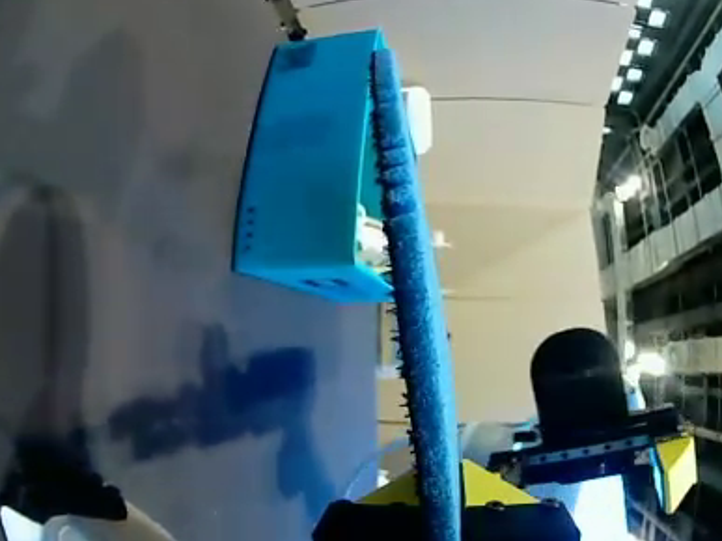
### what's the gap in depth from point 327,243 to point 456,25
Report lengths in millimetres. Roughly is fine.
1386

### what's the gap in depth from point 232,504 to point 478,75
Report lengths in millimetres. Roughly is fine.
1718

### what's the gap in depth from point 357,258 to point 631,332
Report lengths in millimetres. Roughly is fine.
4845

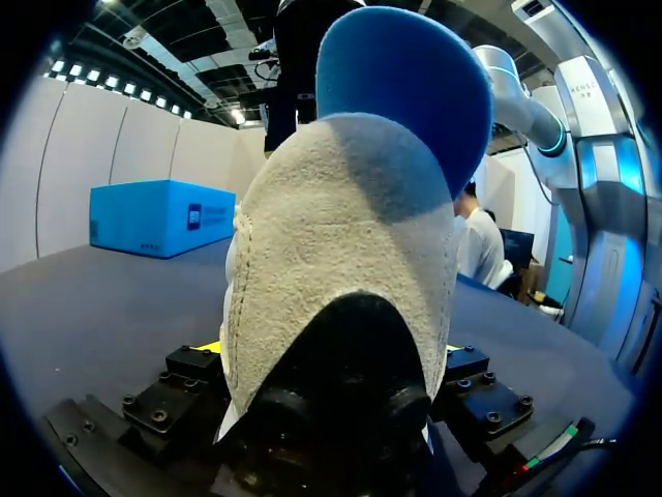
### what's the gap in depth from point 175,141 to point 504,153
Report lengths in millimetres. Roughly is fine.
1027

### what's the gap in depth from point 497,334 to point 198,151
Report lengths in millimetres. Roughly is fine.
1867

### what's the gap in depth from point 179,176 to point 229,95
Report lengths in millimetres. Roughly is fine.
1987

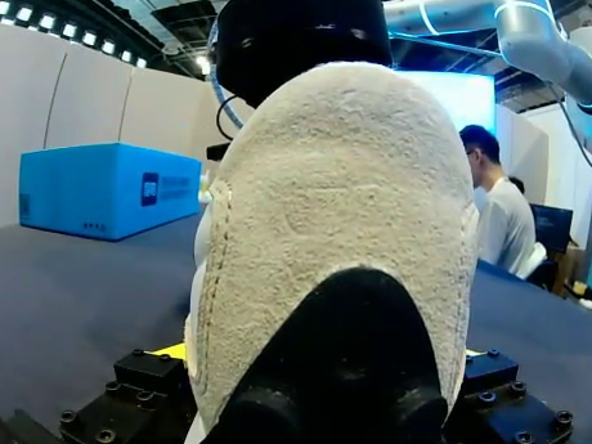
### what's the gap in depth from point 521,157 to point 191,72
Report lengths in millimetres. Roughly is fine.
3182

